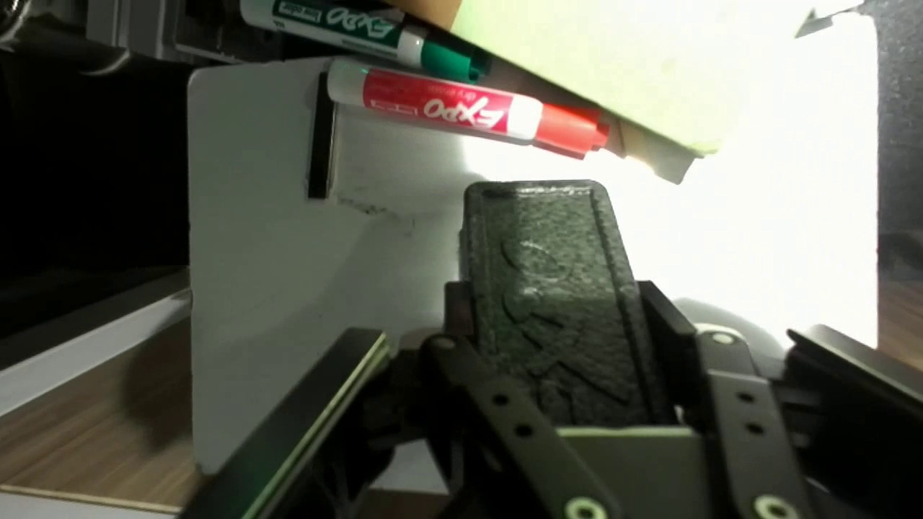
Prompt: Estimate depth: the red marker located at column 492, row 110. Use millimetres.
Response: 224 millimetres

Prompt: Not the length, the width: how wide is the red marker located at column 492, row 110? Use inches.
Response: 0.7 inches

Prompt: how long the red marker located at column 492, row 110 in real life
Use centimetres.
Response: 12.7 centimetres

